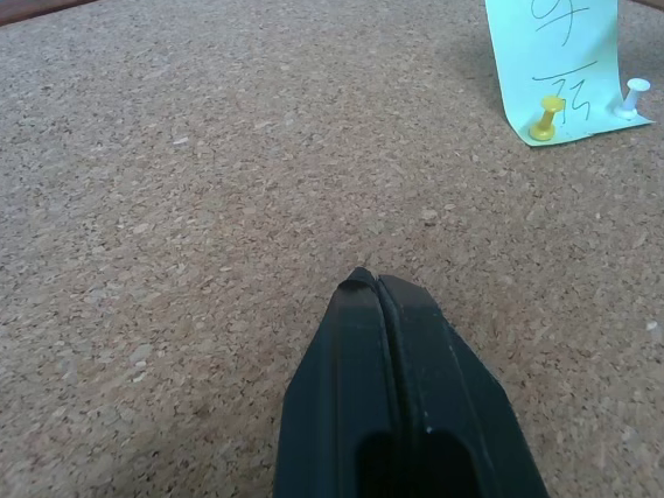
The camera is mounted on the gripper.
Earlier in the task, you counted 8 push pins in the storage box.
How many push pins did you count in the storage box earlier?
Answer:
8 push pins.
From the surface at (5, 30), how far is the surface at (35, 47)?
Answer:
roughly 20 mm
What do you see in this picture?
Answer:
I see my dark gripper over a speckled cork surface, with a pale green handwritten note held by a yellow pin and a whitish pin at the upper right.
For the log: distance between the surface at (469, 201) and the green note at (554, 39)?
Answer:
roughly 72 mm
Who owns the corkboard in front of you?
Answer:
I can't tell from the photo who owns it.
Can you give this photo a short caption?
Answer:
A dark gripper over a corkboard with a pinned paper note.
